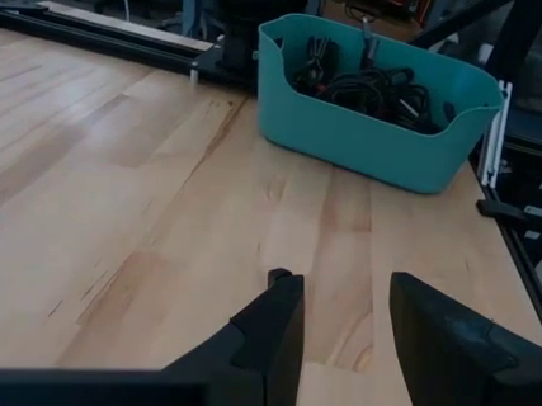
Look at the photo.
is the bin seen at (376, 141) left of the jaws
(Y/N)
N.
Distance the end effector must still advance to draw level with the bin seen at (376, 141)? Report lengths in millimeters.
369 millimeters.
